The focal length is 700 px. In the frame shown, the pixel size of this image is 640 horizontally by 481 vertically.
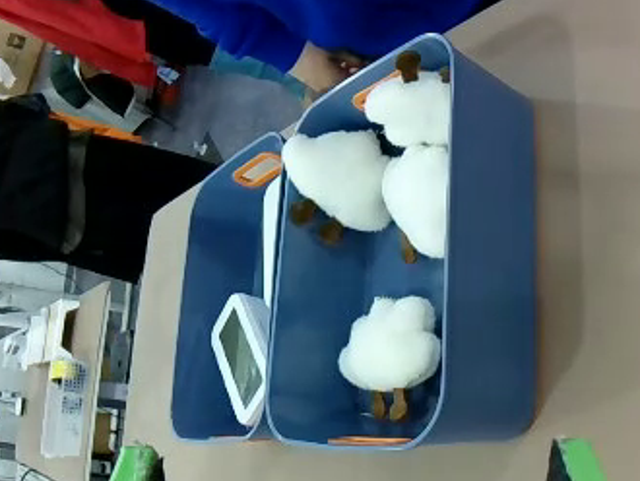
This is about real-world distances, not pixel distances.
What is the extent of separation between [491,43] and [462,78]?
0.14 meters

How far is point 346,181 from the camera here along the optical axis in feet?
1.81

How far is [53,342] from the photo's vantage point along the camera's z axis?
85.35 inches

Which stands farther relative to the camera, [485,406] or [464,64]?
[464,64]

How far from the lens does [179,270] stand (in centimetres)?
98.7

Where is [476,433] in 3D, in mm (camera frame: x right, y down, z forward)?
(94, 115, 404)

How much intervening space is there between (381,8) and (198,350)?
39.4 centimetres

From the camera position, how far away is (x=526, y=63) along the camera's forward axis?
1.693 feet

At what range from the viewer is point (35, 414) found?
2220 millimetres

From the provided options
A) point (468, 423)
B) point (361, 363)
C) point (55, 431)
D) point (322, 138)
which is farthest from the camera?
point (55, 431)

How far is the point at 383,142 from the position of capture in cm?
59.7

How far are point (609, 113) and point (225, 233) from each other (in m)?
0.45

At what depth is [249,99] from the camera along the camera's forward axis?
3.06 meters

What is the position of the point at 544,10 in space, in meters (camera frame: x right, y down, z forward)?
(0.174, -0.181, 0.511)

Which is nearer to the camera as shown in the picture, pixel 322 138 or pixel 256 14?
pixel 322 138

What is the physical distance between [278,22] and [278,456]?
448mm

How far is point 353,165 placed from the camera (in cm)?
55.2

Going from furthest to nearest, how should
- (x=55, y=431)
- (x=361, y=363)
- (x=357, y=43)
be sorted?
(x=55, y=431), (x=357, y=43), (x=361, y=363)

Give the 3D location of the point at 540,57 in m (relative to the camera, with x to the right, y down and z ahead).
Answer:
(0.166, -0.140, 0.503)

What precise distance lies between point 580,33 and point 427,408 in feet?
0.98

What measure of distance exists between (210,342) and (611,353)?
445 mm

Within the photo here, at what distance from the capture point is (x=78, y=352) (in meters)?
2.03
